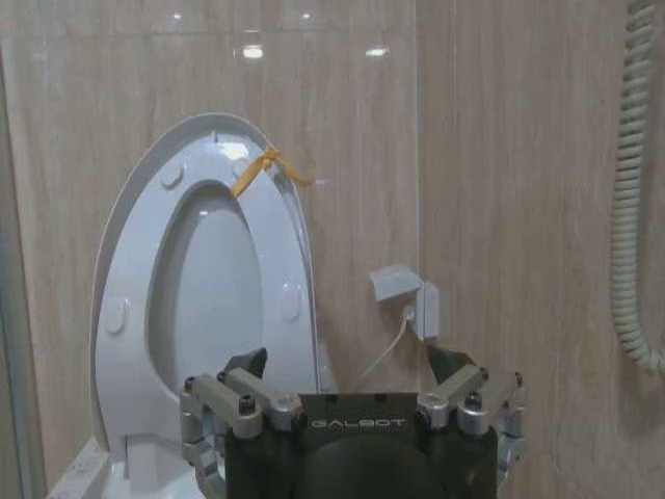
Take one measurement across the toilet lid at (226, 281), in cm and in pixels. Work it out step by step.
Real size ≈ 35.8 cm
Edge pixels: (93, 293), (310, 275)
Apparent size = √((310 − 93)² + (293 − 275)²) = 218 px
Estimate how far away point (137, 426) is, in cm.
57.5
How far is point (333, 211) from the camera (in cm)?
93.0
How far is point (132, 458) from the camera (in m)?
0.59
